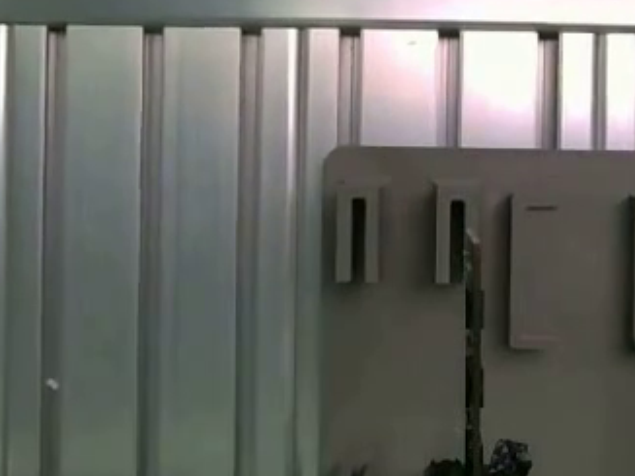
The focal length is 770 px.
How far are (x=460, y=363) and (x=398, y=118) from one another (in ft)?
0.326

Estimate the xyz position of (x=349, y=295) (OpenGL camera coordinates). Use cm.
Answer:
(1.3, -2.2, -30.5)

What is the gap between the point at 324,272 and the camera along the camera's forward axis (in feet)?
1.007

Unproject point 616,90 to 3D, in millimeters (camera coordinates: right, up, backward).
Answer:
(118, 58, -290)

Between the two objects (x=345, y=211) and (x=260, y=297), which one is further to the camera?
(x=260, y=297)

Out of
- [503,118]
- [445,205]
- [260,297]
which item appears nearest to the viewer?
[445,205]

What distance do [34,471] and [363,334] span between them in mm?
146

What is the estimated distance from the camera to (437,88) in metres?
0.300

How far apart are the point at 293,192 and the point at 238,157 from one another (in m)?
0.026

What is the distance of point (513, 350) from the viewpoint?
29.8 cm

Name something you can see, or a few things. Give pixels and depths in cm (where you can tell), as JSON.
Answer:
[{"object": "ram", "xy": [472, 334]}, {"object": "grey fixture plate", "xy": [579, 430], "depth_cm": 29.7}]

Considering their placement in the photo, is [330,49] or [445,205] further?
[330,49]

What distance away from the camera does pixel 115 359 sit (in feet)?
1.075

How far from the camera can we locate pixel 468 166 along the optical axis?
29.3 cm

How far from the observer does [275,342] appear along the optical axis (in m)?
0.318

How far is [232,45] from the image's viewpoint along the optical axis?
1.017ft

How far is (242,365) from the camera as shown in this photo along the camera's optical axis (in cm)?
32.1

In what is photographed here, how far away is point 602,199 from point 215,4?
0.172 metres
